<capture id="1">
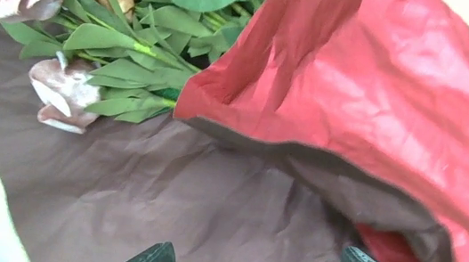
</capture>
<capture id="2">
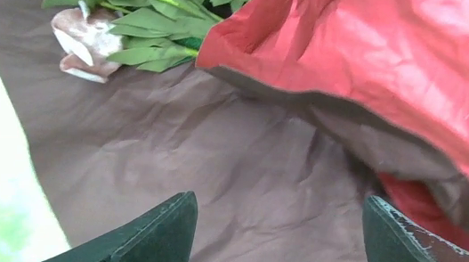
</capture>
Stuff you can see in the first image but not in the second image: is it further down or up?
Up
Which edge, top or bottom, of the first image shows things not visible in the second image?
Top
